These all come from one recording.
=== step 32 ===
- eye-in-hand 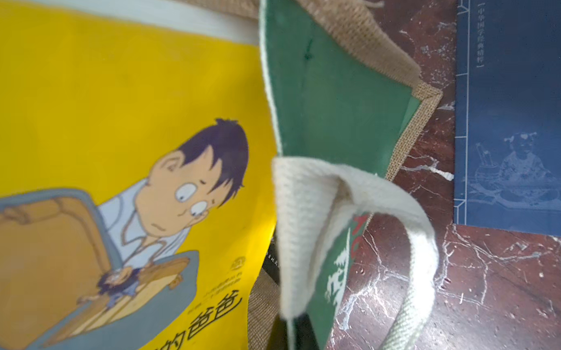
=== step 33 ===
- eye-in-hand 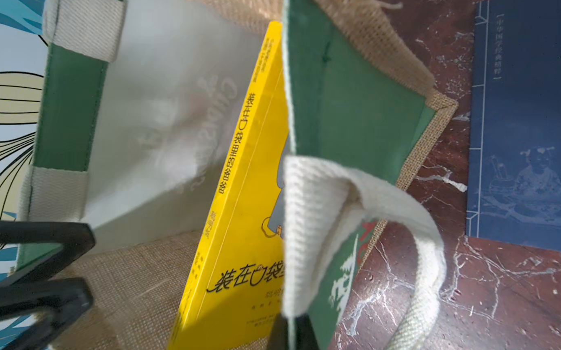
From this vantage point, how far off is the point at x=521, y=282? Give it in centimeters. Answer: About 21.0 cm
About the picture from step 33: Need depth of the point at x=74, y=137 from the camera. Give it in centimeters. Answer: About 20.1 cm
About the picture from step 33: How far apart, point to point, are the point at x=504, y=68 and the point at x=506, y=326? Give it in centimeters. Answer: About 19.4 cm
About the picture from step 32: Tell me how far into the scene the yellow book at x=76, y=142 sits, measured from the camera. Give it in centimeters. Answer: About 6.7 cm
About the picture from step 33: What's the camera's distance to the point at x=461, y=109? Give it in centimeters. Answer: About 23.7 cm
